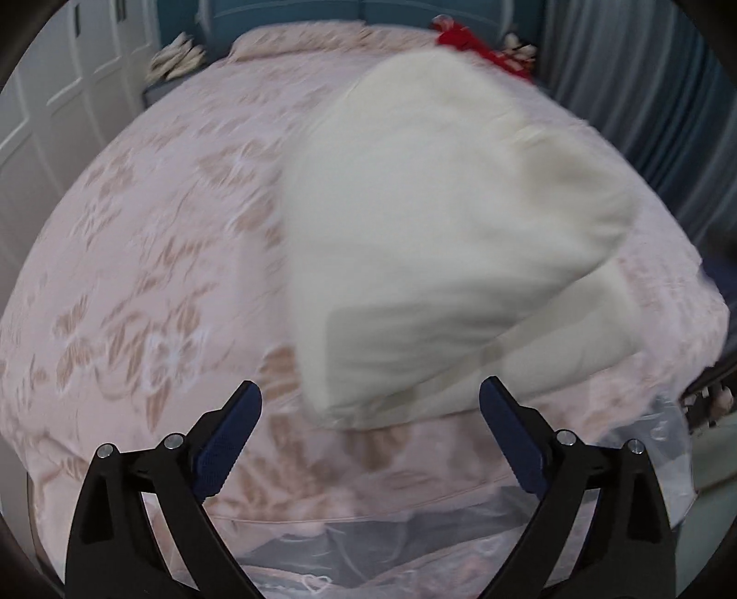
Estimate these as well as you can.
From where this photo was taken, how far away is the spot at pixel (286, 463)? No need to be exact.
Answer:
16 centimeters
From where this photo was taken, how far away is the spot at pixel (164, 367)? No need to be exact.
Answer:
18 centimeters
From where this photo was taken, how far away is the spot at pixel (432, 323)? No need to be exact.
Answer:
12 centimeters
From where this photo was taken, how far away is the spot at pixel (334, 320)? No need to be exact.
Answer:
13 centimeters
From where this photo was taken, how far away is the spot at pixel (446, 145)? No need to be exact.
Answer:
14 centimeters
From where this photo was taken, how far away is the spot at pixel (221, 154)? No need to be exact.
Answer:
36 centimeters
